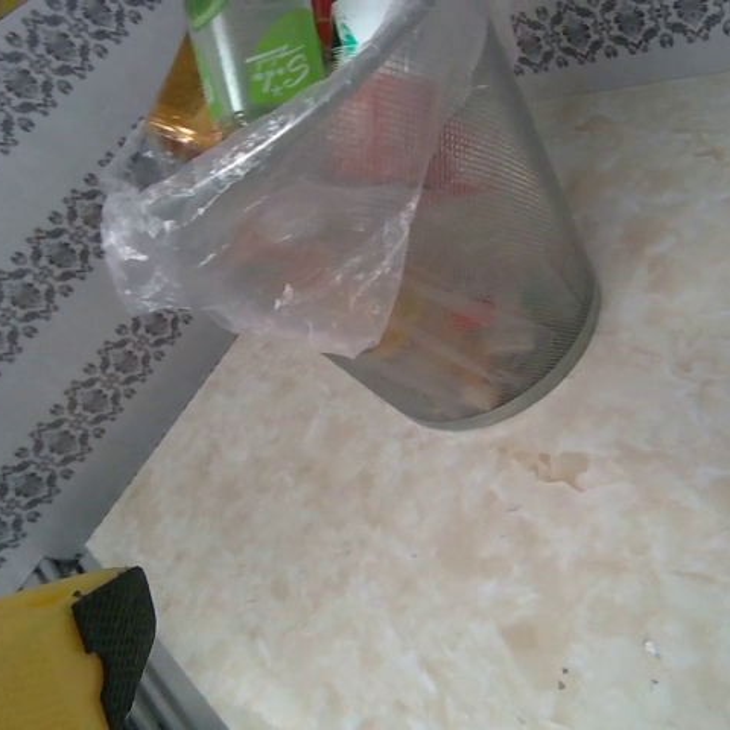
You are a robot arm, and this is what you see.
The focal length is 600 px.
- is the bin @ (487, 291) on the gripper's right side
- yes
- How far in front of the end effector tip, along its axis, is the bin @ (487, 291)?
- 29.7 cm
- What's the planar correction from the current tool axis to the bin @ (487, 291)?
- right by 3.0 cm, down by 4.8 cm
